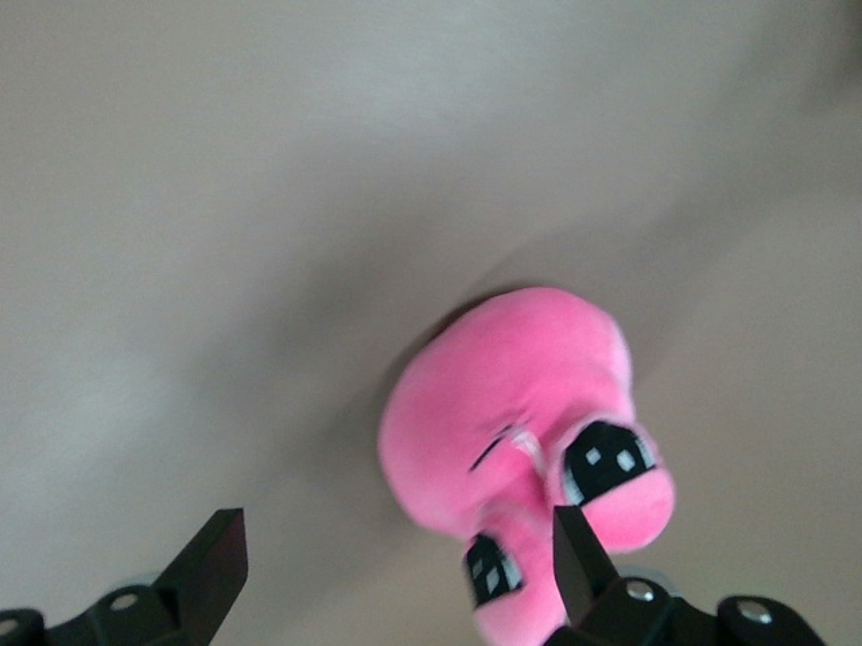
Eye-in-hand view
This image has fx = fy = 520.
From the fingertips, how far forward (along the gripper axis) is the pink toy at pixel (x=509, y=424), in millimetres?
Roughly 112 mm
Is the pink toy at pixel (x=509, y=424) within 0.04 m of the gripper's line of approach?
No
